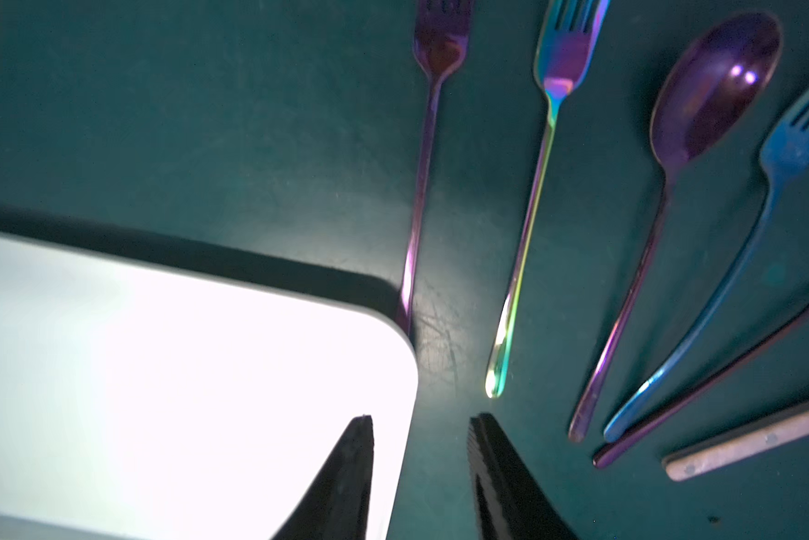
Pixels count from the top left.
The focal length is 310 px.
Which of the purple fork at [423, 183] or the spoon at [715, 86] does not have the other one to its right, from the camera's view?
The spoon
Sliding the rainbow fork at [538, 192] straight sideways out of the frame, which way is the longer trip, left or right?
Left
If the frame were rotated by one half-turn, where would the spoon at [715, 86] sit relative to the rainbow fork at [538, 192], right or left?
Left
